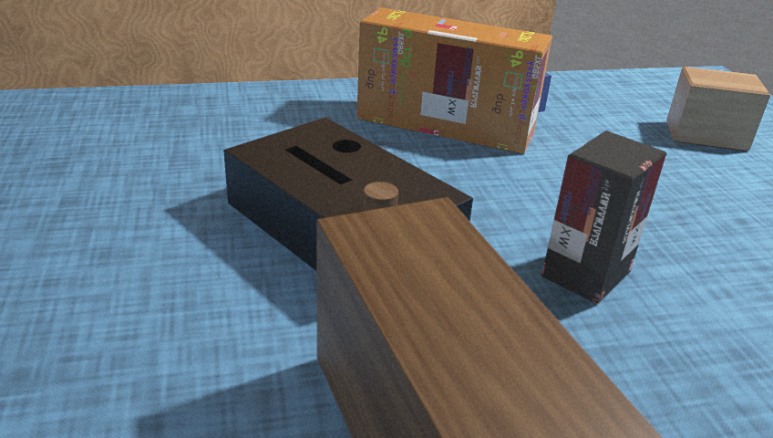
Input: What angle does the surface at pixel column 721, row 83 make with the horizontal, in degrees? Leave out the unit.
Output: 2
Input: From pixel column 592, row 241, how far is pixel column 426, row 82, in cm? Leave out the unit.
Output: 16.2
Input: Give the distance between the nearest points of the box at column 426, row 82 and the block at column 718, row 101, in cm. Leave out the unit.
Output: 8.6
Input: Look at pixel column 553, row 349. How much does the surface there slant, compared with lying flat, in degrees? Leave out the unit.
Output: 0
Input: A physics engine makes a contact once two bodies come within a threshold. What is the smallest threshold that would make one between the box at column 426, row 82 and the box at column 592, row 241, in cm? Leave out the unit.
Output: 9.3
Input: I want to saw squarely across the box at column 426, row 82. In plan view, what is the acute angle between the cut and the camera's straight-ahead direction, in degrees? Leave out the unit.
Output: 21
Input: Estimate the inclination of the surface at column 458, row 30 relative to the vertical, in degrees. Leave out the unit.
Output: 90
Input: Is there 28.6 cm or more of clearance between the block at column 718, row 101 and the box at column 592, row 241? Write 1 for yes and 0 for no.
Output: 0
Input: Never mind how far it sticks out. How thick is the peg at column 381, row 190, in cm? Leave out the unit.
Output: 1.4
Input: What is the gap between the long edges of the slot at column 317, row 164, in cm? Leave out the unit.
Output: 0.7
